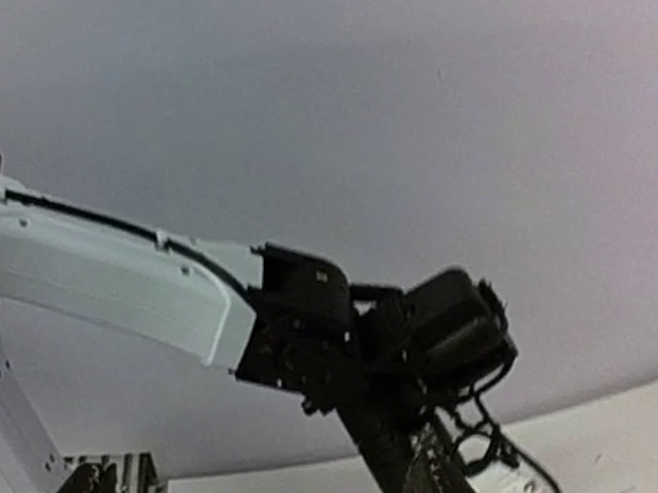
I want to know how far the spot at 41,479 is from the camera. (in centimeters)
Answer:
40.7 cm.
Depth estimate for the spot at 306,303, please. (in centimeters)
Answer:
33.8 cm.
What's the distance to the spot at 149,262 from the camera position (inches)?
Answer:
12.6 in.
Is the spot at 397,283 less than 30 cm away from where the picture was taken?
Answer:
No.
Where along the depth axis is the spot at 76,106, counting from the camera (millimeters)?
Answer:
479 mm.
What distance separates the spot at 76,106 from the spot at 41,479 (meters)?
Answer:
0.311 m.
